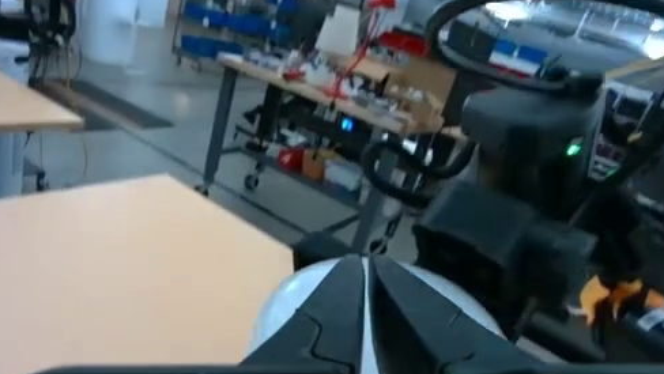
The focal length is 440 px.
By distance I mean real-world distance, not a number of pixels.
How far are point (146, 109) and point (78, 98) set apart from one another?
538 mm

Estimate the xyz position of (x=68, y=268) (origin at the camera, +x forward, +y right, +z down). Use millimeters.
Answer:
(823, -502, 156)

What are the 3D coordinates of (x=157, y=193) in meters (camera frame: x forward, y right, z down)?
(1.204, -0.482, 0.019)

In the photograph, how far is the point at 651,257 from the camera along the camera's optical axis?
0.271 metres

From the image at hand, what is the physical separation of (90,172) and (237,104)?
1167 millimetres

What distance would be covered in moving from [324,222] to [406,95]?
1062 millimetres

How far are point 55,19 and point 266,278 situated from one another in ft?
5.876

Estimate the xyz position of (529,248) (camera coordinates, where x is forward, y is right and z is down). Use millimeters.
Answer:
(199, 89, 28)

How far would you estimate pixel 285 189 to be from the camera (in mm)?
3249

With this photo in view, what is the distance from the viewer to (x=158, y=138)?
133.30 inches

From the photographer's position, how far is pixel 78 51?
4.465 meters

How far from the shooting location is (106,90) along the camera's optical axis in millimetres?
4075

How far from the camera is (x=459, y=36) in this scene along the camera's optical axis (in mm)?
3742

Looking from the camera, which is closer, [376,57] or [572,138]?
[572,138]

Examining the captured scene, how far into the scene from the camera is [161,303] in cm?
81.3

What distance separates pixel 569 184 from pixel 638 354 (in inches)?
12.59

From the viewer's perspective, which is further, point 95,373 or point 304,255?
point 304,255

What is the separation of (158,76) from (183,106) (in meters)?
1.007

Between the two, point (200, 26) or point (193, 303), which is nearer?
point (193, 303)

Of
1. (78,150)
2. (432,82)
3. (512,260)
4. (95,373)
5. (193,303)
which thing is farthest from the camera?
(78,150)

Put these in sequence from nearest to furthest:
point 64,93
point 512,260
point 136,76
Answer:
point 512,260
point 64,93
point 136,76

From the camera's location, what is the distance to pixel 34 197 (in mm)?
1005

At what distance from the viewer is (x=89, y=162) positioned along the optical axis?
2683 mm
